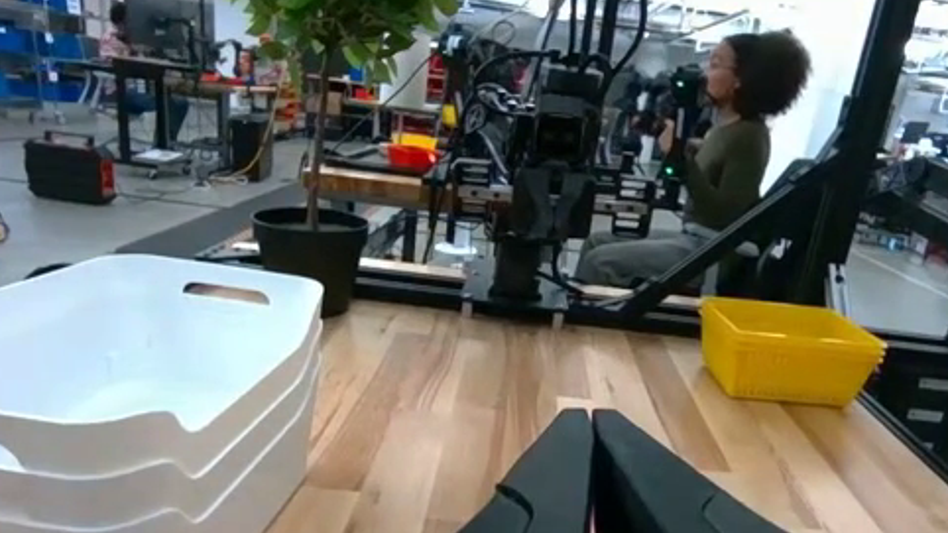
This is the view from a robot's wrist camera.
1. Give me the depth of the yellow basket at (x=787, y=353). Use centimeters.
I'd say 61.9 centimeters.
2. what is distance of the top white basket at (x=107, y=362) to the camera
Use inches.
Close to 17.8 inches.
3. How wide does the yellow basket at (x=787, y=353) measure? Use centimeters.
17.2 centimeters wide.
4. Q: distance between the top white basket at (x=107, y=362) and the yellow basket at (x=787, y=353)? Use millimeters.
Around 576 millimeters.
